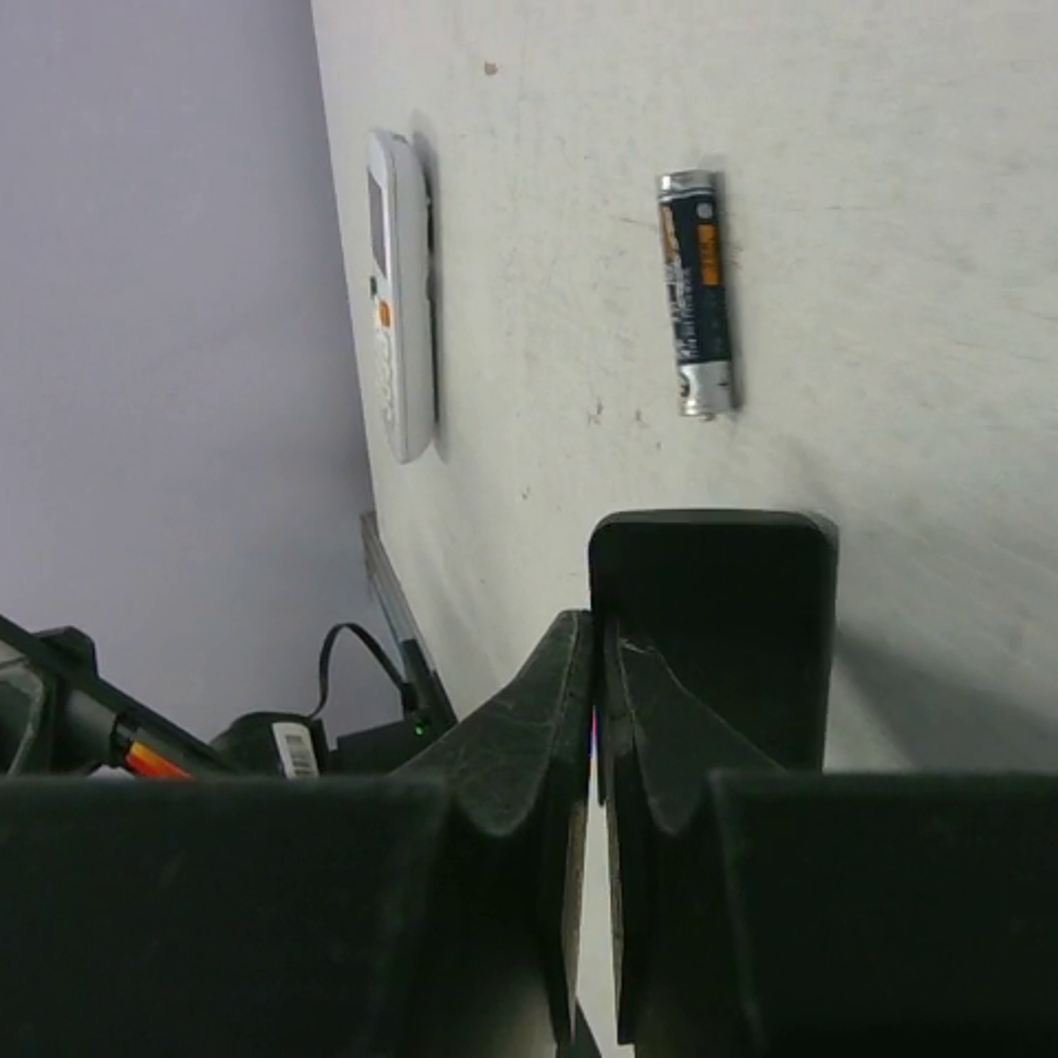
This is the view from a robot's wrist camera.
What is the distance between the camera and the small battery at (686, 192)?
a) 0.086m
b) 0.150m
b)
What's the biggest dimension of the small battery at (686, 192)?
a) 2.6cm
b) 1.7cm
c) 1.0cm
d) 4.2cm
d)
